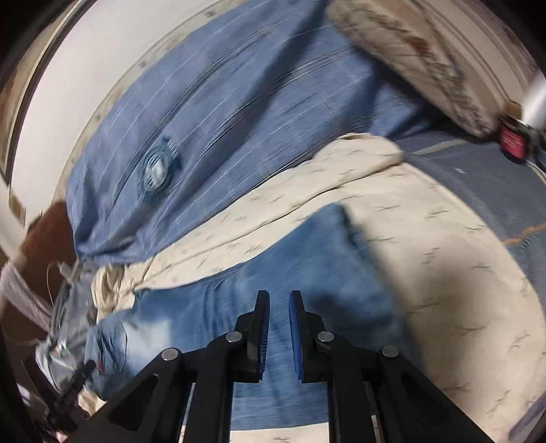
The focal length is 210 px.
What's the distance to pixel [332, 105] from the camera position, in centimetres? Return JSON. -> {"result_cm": 31.0}
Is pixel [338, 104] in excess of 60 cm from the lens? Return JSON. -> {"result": false}
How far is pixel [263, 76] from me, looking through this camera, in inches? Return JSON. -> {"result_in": 11.6}
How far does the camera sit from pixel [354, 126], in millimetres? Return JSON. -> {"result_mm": 325}
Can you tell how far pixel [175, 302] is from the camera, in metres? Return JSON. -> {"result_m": 0.283}
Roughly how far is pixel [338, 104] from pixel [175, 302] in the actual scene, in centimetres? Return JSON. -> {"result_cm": 43.1}
